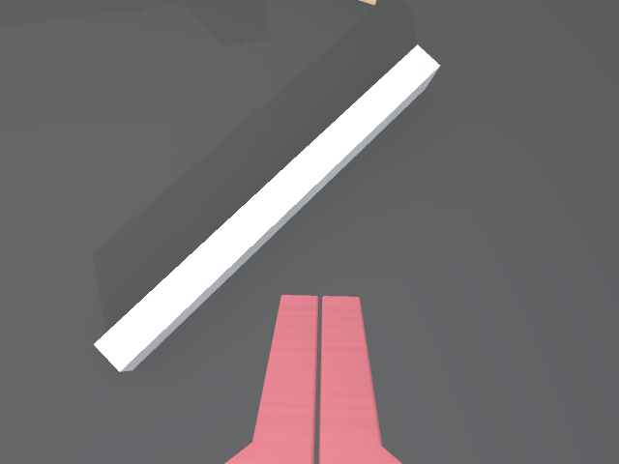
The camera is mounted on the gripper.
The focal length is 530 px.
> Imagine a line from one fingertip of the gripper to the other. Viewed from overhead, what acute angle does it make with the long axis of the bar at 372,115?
About 47°
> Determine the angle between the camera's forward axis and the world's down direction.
About 15°
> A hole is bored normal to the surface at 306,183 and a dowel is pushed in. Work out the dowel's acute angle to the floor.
About 89°
